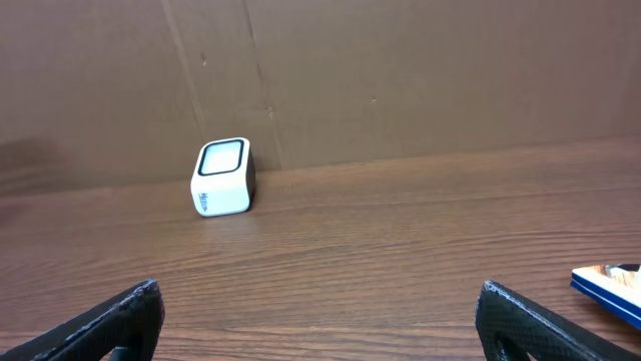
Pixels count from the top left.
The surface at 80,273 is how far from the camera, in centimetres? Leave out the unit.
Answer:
44.2
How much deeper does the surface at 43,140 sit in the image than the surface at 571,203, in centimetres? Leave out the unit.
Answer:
28.6
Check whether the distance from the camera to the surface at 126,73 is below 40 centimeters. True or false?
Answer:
false
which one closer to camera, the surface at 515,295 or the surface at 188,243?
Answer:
surface at 515,295
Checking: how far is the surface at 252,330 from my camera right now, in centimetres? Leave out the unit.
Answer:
31.3
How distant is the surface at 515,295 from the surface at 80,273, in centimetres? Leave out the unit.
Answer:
53.0
